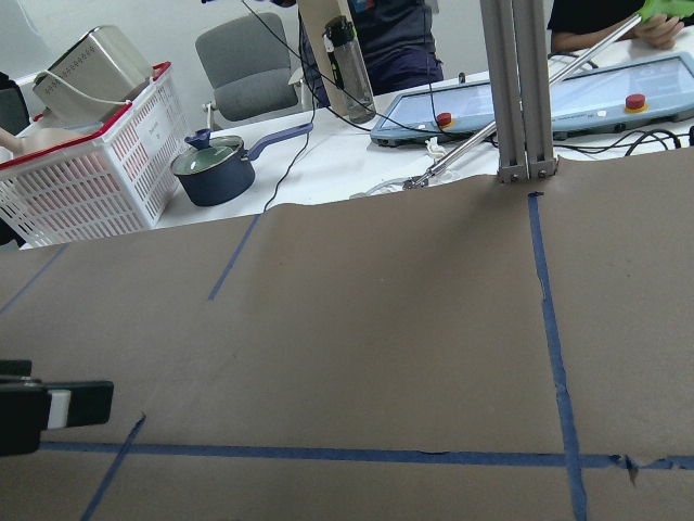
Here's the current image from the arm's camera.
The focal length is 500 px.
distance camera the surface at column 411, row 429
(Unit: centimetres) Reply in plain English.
Approximately 40.7 cm.

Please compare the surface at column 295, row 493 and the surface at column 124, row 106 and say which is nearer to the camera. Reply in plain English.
Going with the surface at column 295, row 493.

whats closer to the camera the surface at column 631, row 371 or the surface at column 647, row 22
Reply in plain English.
The surface at column 631, row 371 is closer to the camera.

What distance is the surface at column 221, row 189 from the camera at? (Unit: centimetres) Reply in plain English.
106.8 cm.

